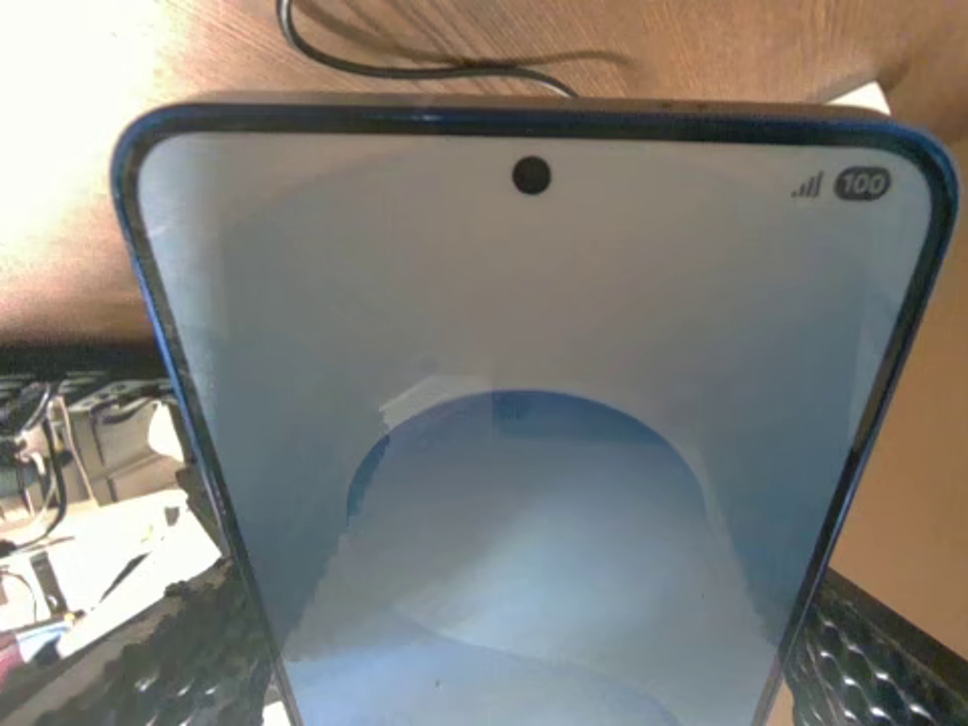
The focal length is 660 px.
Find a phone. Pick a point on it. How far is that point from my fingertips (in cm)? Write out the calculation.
Where the fingertips would meet: pixel (535, 595), depth: about 9.5 cm
Phone: pixel (537, 315), depth: about 6.7 cm
Ahead = object depth - fingertip depth = 6.7 - 9.5 = -2.8 cm
Right of the fingertips: about 0.0 cm
Down from the fingertips: about -3.9 cm
Distance = sqrt(ahead^2 + right^2 + down^2) = sqrt((-2.8)^2 + 0.0^2 + (-3.9)^2) = 4.8 cm
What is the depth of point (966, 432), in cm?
80.9
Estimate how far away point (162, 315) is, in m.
0.067
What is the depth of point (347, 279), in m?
0.065
